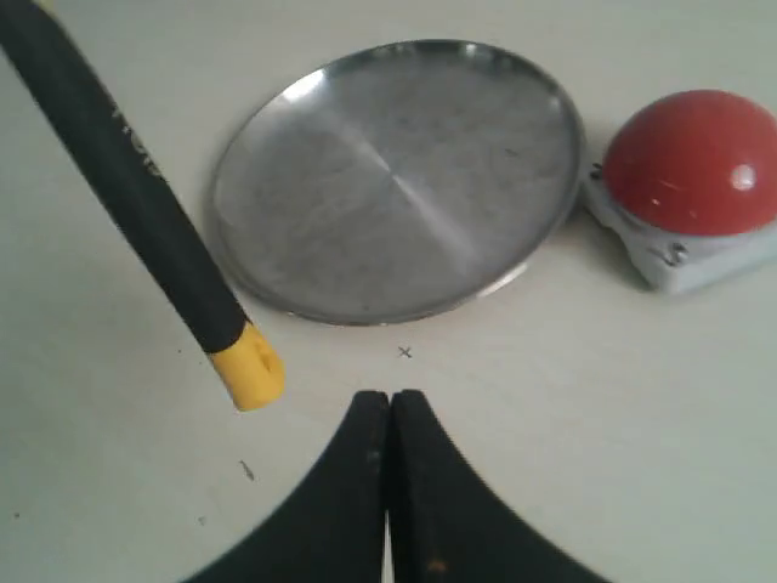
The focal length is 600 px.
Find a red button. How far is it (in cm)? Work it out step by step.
Location: (692, 163)
Endpoints: (689, 91), (689, 233)
Span in the image = 233 - 91 = 142 px
True span ≈ 7.5 cm
Depth = focal length × true span / span in the image = 600 × 7.5 / 142 = 31.7 cm
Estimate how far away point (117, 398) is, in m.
0.369
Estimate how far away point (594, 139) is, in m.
0.405
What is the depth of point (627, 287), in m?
0.336
